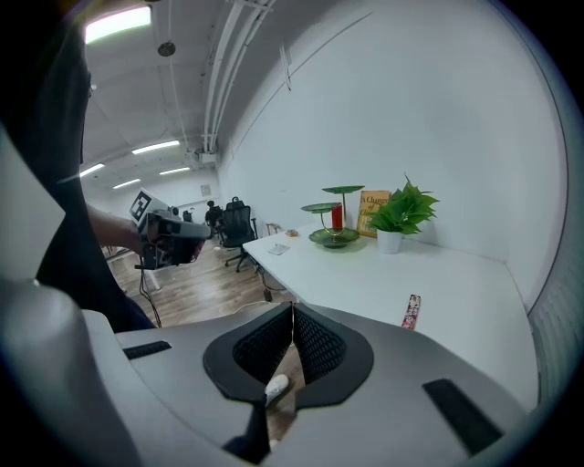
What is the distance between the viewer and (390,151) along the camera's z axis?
535mm

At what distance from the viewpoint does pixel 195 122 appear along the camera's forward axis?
2513 mm

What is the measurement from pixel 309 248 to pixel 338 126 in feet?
2.583

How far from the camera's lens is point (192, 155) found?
12.066 feet

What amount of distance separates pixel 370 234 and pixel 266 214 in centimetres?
154.0

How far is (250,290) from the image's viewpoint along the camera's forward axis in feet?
5.074

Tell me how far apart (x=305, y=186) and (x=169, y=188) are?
5.742 meters

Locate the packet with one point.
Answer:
[413, 312]

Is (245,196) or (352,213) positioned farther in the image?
(245,196)

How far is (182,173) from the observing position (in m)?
4.209

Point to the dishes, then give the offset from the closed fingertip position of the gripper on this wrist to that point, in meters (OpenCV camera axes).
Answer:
(333,238), offset (0.216, -0.035, 0.579)

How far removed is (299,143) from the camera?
3.472 feet

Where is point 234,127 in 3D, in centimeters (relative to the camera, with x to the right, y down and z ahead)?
(-121.3, -228.1, 235.4)

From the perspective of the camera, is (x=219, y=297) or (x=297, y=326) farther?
(x=219, y=297)

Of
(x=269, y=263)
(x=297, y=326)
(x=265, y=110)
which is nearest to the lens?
(x=297, y=326)

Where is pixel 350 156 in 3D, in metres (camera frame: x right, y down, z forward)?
(0.350, -0.473, 0.727)

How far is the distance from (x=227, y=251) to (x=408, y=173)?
10.316 ft

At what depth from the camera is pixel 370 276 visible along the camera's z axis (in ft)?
1.268

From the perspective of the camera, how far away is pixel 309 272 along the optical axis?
0.464m
